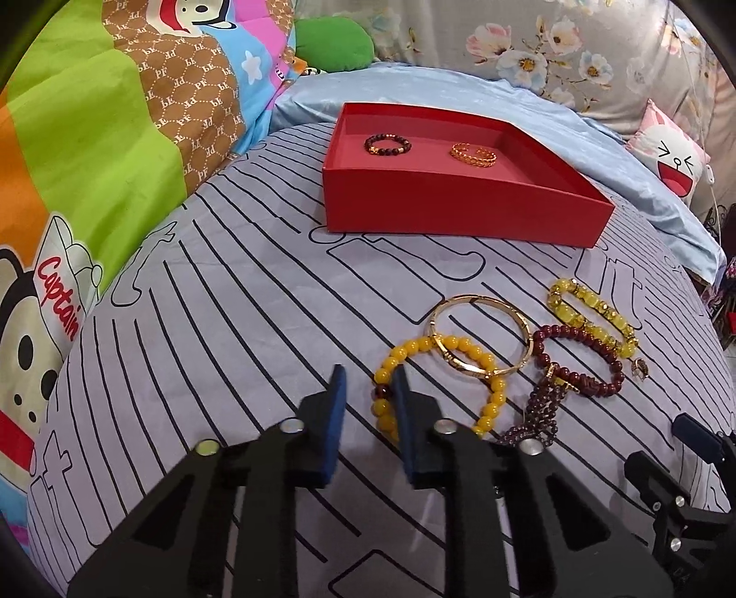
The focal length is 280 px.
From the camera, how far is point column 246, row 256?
17.8 cm
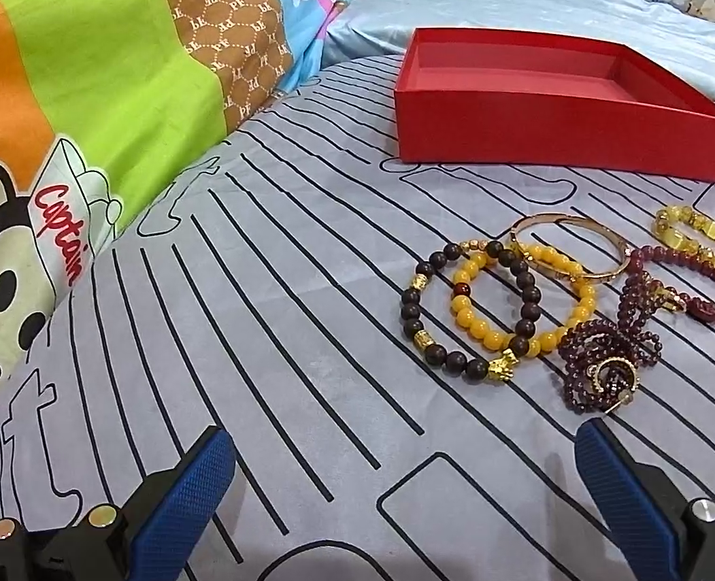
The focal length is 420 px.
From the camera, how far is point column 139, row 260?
22.5 cm
